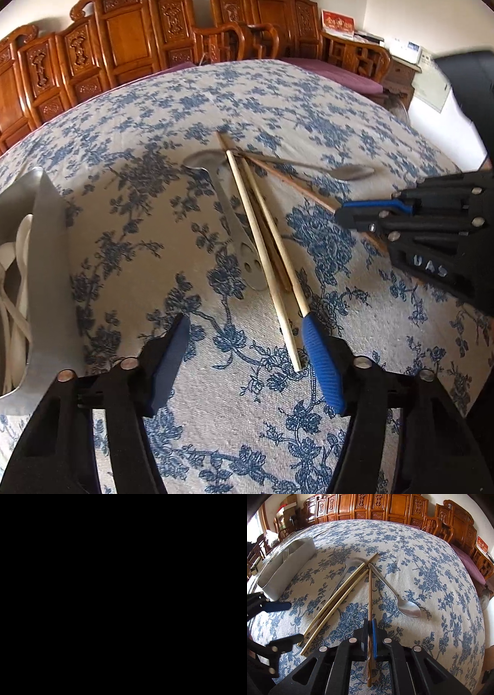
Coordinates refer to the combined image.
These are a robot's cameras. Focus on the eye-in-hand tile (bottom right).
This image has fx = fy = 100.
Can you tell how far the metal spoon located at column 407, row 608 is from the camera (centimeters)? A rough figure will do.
14 centimeters
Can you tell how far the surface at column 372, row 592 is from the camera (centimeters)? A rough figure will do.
16 centimeters
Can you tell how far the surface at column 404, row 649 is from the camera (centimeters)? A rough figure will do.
7 centimeters
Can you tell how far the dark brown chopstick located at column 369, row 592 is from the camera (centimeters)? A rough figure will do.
15 centimeters
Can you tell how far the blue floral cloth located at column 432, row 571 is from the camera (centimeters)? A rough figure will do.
20 centimeters
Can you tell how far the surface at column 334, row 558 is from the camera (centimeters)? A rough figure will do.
21 centimeters
